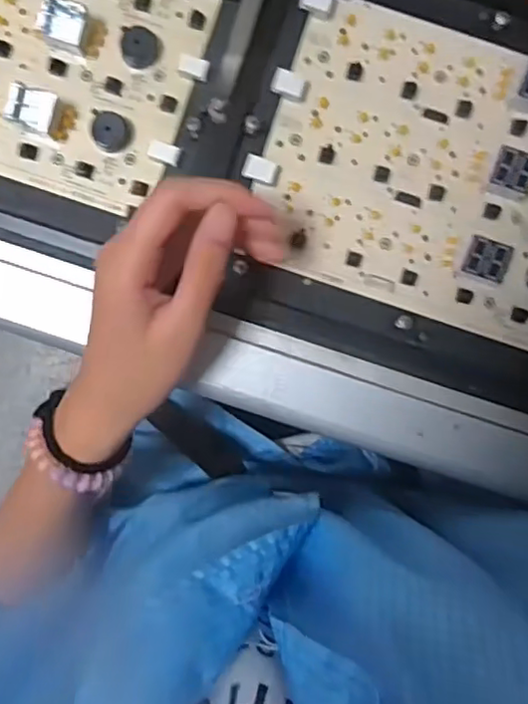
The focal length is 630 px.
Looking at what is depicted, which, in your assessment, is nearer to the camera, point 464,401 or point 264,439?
point 464,401

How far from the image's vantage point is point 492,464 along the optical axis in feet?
1.237

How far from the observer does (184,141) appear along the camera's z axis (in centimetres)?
36.6

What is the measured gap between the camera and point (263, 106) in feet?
1.189

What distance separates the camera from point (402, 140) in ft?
1.211

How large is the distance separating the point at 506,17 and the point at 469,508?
0.289 meters

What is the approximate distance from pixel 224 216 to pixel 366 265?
11.9 centimetres

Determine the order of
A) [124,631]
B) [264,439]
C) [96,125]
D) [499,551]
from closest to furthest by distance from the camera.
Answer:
1. [124,631]
2. [499,551]
3. [96,125]
4. [264,439]

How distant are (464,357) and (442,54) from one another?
0.601 feet

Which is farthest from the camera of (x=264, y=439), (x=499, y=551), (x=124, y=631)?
(x=264, y=439)

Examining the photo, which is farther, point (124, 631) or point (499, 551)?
point (499, 551)

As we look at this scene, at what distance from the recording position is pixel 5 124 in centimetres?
36.1

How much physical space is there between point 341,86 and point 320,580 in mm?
272

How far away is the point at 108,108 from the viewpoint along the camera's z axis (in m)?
0.359

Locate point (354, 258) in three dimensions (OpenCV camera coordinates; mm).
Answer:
(53, -58, 372)

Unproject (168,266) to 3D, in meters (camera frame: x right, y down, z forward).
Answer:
(-0.046, -0.043, 0.299)

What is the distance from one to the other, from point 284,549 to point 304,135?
230 millimetres

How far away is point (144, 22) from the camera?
358 millimetres

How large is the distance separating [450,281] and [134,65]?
22.7 centimetres

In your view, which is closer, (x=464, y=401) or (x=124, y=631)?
(x=124, y=631)

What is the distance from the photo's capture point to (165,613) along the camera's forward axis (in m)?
0.252

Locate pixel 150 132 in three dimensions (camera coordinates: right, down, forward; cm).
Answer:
(-6.7, -13.2, 36.2)

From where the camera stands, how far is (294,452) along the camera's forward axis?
49.9cm
